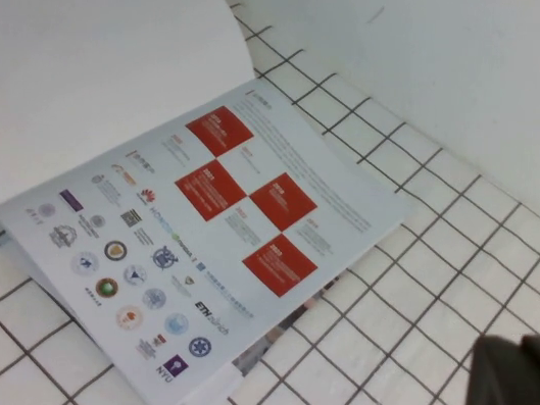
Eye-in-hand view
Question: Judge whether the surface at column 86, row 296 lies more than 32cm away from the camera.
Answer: yes

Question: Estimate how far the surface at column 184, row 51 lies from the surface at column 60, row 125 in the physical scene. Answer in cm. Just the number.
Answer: 14.1

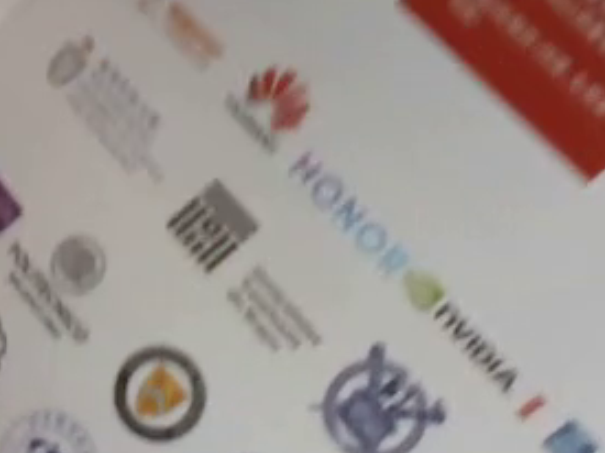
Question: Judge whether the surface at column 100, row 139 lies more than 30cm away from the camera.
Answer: no

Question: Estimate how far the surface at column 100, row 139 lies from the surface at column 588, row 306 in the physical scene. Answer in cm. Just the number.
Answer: 9.9

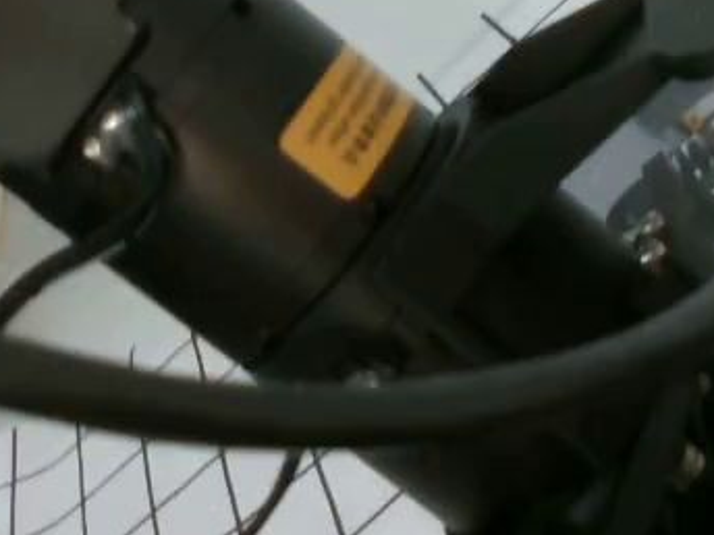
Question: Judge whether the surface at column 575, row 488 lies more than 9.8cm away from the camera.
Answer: yes

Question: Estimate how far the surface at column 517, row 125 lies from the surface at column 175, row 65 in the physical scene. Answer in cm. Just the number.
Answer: 5.3

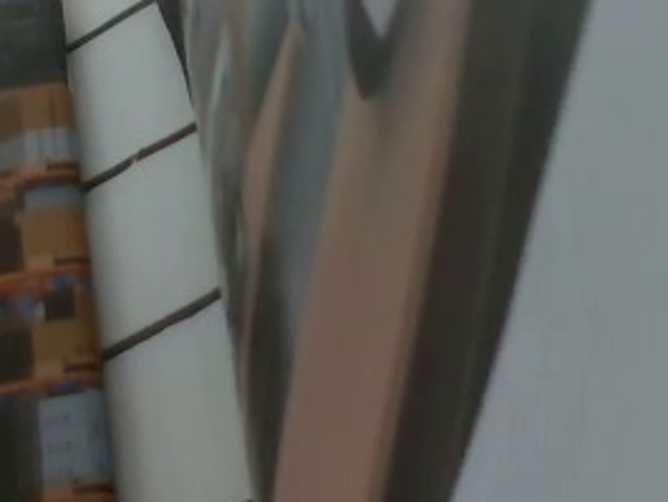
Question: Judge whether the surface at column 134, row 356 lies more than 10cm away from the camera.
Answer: yes

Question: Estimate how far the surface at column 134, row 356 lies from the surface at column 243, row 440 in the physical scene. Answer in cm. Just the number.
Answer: 3.2

